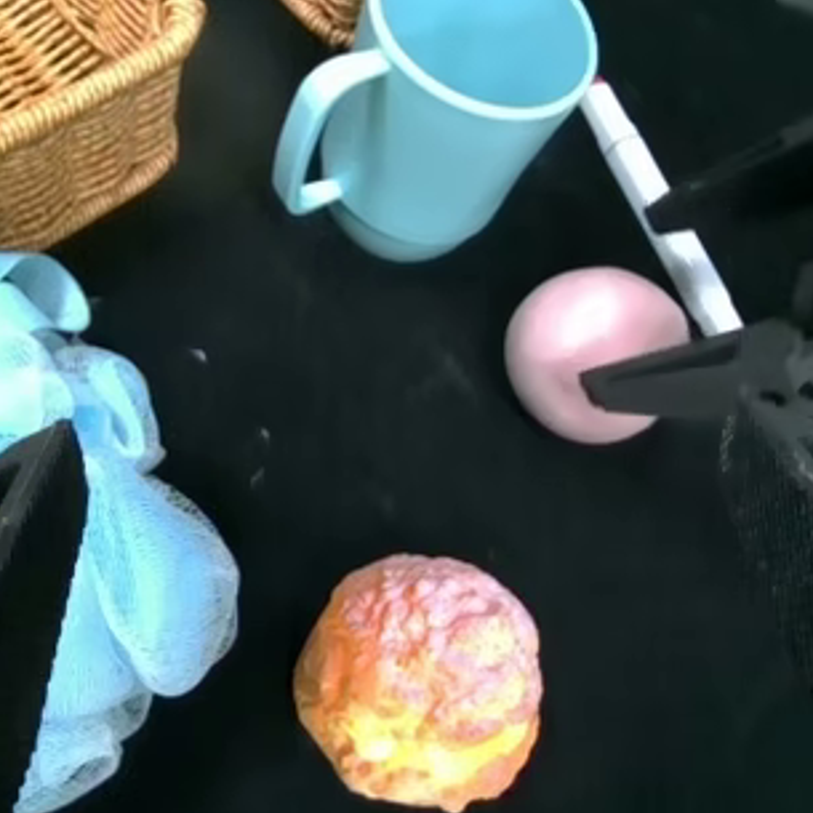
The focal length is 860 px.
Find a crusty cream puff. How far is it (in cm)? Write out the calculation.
Location: (419, 675)
Opposite edges: (399, 802), (442, 558)
Apparent size = √((442 - 399)² + (802 - 558)²) = 248 px
Real size ≈ 7.3 cm
Depth = focal length × real size / apparent size = 860 × 7.3 / 248 = 25.3 cm
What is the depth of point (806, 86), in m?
0.460
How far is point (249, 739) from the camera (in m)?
0.270
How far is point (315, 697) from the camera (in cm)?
26.0
